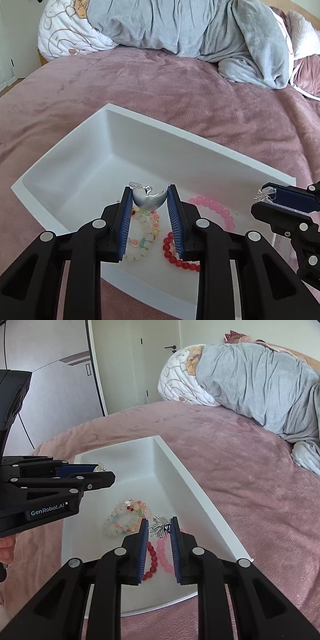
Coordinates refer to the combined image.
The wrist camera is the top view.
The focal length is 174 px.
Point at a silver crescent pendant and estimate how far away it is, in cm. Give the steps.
Location: (149, 200)
Endpoints: (132, 194), (164, 201)
Size in the image = √((164 − 132)² + (201 − 194)²) = 33 px
Real size ≈ 2.3 cm
Depth = focal length × real size ÷ size in the image = 174 × 2.3 ÷ 33 = 12.1 cm
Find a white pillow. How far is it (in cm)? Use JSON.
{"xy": [61, 35], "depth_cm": 52.3}
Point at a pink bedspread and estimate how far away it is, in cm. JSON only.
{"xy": [202, 89], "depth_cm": 46.3}
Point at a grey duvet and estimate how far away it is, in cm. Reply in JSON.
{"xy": [188, 10], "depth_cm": 48.9}
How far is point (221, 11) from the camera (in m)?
0.46
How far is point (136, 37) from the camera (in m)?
0.58
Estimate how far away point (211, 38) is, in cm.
53.3
